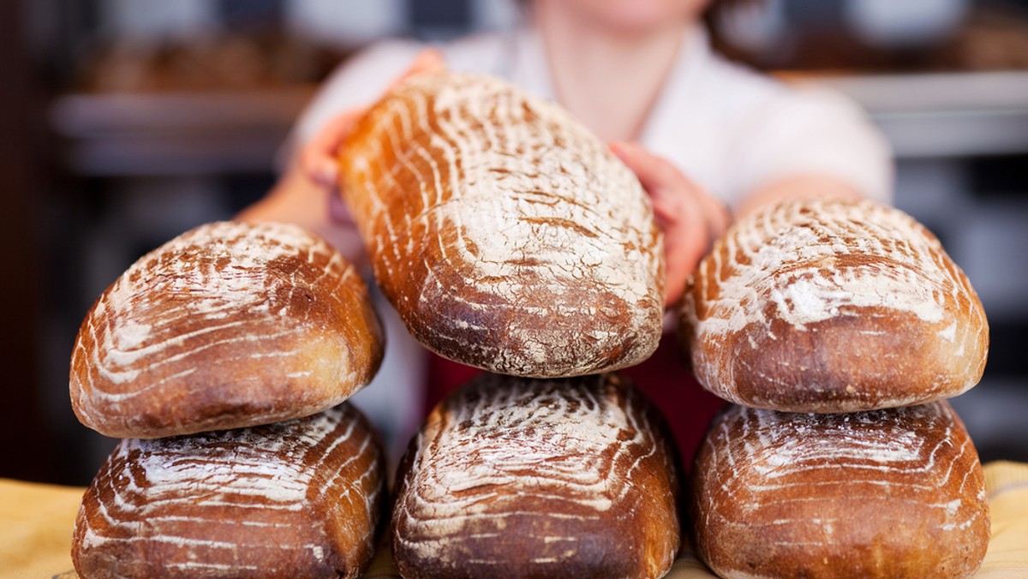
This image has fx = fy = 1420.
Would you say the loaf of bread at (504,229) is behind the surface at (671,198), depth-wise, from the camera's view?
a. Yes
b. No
b. No

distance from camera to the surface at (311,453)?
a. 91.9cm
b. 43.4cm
a. 91.9cm

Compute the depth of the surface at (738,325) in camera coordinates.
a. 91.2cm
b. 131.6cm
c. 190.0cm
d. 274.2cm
a. 91.2cm

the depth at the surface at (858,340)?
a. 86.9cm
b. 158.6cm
a. 86.9cm

